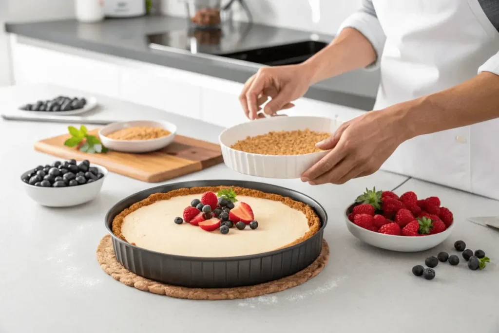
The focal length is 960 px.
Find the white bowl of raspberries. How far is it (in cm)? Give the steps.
Pixel: (398, 221)
Edge pixels: (345, 215), (453, 226)
Apparent span = √((453 − 345)² + (226 − 215)²) = 109 px
Real span ≈ 14.6 cm
Depth = focal length × real span / apparent span = 960 × 14.6 / 109 = 128.6 cm
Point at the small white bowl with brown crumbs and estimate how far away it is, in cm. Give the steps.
Pixel: (276, 145)
Edge pixels: (222, 154), (340, 124)
Apparent span = √((340 − 222)² + (154 − 124)²) = 122 px
Real span ≈ 17.6 cm
Depth = focal length × real span / apparent span = 960 × 17.6 / 122 = 138.5 cm
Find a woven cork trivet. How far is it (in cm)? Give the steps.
Pixel: (201, 292)
Edge pixels: (103, 268), (316, 274)
Apparent span = √((316 − 103)² + (274 − 268)²) = 213 px
Real span ≈ 26.7 cm
Depth = focal length × real span / apparent span = 960 × 26.7 / 213 = 120.3 cm
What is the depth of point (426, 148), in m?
1.585
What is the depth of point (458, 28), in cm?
148.2
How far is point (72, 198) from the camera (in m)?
1.401
